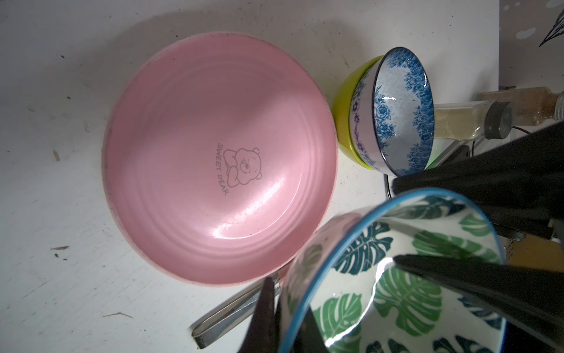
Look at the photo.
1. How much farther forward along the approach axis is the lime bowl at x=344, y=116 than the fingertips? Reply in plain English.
13.8 cm.
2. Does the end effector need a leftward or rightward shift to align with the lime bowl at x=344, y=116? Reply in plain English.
Should be right.
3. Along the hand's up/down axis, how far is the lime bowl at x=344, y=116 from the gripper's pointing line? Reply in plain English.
That's 4.5 cm up, gripper frame.
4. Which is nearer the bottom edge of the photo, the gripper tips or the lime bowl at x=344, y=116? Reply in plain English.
The gripper tips are nearer the bottom of the photo than the lime bowl at x=344, y=116.
